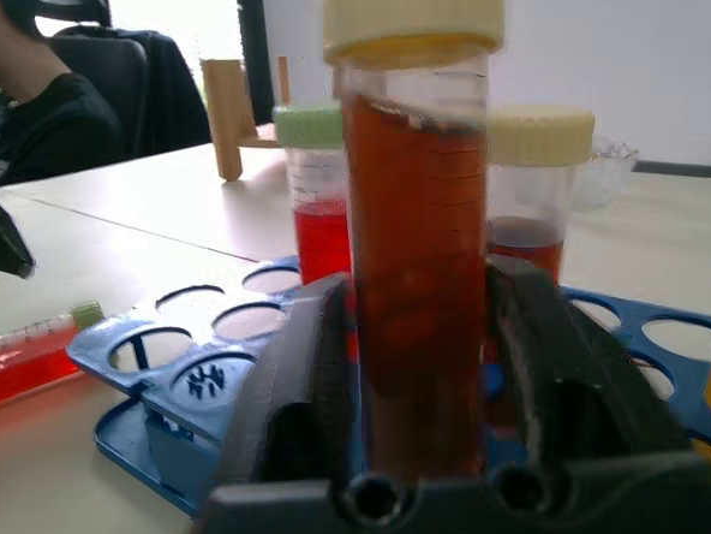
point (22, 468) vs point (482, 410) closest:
Point (482, 410).
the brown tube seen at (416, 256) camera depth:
8.6 cm.
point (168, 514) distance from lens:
16.8 cm.
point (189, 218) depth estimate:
47.6 cm.
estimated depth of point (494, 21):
7.7 cm.
